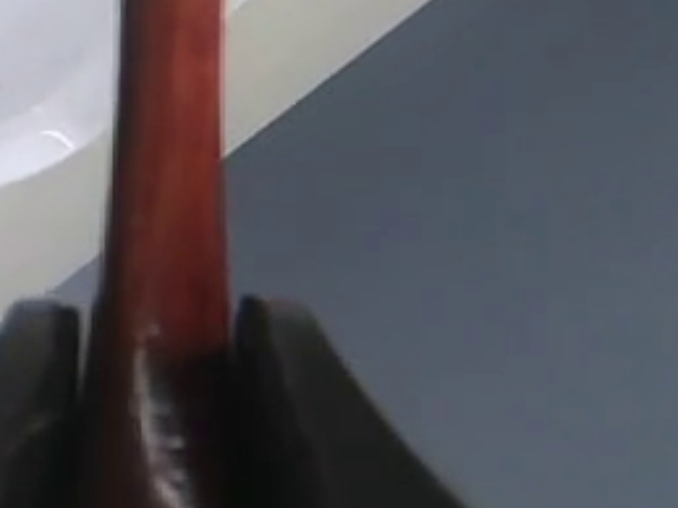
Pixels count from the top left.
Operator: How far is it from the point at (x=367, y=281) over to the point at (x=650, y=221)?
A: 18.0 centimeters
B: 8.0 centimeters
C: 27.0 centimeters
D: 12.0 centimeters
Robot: A: 18.0 centimeters
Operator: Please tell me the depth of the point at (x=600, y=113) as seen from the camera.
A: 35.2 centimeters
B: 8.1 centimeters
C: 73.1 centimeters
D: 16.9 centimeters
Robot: C: 73.1 centimeters
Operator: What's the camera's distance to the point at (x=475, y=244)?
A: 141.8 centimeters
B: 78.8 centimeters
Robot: B: 78.8 centimeters
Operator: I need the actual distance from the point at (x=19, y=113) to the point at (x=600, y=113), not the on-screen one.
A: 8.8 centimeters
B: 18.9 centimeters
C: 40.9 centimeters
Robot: C: 40.9 centimeters
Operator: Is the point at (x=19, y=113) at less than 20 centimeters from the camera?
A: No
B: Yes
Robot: A: No
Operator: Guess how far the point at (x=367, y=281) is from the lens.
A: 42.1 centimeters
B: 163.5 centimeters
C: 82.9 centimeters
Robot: C: 82.9 centimeters
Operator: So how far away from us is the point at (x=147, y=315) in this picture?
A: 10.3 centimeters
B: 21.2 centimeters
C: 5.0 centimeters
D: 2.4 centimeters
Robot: A: 10.3 centimeters
